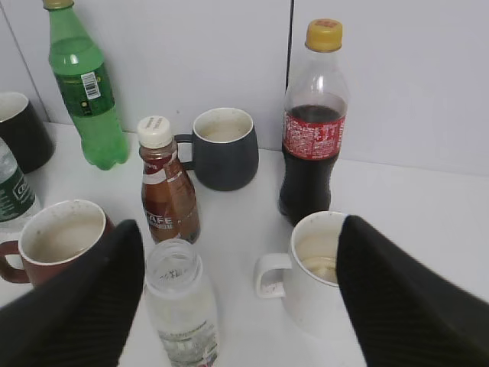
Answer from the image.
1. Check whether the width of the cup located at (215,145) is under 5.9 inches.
Yep.
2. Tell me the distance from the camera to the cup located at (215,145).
17.3 inches.
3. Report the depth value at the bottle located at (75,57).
16.5 inches.
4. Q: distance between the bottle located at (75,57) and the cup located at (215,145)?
7.2 inches.
